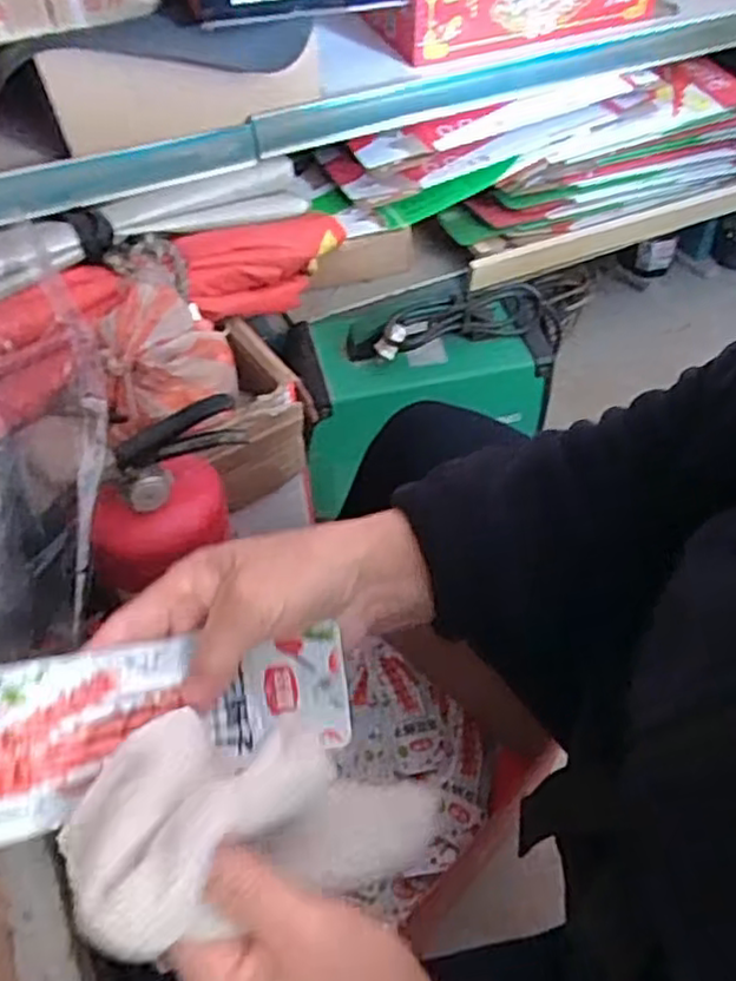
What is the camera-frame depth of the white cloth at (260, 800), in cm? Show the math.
Opposite edges: (75, 925), (437, 795)
True size parallel to the image plane ~ 15.3 cm
Apparent size = sqrt((437 - 75)**2 + (925 - 795)**2) = 385 px
Focal length ~ 780 px
Distance from the camera = focal length * true size / apparent size = 780 * 15.3 / 385 = 31.0 cm
